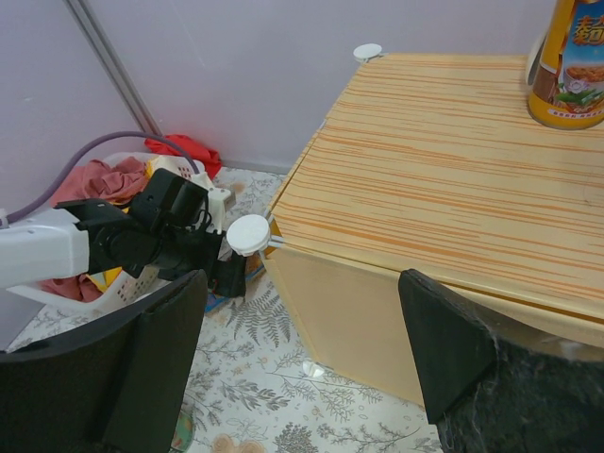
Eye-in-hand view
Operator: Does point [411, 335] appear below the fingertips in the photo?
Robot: yes
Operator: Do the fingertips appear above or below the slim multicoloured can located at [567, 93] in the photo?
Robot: below
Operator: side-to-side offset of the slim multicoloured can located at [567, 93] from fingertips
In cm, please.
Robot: 21.7 to the right
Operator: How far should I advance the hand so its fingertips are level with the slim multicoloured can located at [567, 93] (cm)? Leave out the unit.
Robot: 20.0
